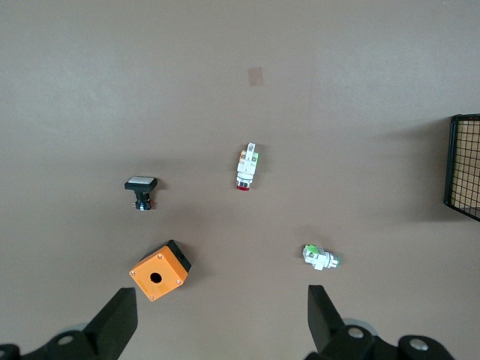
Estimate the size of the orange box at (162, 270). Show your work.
Physical span ≈ 9.5 cm
Edge pixels: (139, 286), (183, 256)
Span in pixels = √((183 − 139)² + (286 − 256)²) = 53 px
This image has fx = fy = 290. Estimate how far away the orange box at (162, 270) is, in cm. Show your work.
Distance from the camera = focal length × physical span / span in pixels = 290 × 9.5 / 53 = 52.0 cm
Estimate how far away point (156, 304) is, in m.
0.613
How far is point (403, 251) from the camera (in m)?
0.543
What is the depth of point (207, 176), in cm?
53.9
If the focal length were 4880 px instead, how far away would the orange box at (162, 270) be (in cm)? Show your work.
Distance from the camera = focal length × physical span / span in pixels = 4880 × 9.5 / 53 = 874.7 cm
